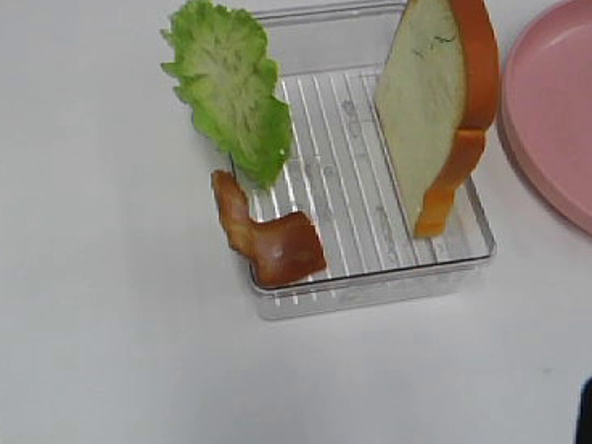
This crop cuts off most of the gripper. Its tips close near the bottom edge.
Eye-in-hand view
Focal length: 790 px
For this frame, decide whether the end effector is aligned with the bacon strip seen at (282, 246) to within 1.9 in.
no
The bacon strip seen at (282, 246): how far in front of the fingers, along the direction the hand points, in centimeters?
32.8 cm ahead.
